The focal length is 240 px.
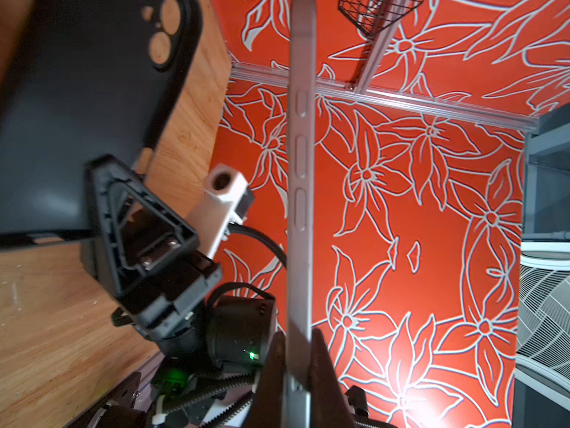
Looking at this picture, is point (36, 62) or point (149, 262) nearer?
point (36, 62)

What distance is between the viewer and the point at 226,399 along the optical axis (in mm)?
248

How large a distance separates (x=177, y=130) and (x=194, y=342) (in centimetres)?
37.6

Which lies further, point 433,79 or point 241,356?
point 433,79

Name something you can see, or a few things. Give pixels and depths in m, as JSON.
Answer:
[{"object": "phone", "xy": [300, 167], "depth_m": 0.069}]

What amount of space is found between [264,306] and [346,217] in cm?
51.2

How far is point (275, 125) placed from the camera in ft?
2.452

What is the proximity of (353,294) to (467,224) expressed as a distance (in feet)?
1.282

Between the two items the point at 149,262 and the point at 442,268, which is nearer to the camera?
the point at 149,262

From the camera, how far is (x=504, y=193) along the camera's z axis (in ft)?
2.301

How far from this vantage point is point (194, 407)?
23.8 centimetres

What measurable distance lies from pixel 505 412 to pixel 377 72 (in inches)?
37.09

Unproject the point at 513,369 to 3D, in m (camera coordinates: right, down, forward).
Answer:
(0.636, 0.404, 0.658)

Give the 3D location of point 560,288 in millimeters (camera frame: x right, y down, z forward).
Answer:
(1783, 452, 1502)

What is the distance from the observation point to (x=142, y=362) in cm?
49.5

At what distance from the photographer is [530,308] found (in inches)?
65.25

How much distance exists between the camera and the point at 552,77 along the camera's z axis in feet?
1.784

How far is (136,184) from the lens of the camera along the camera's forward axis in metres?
0.159
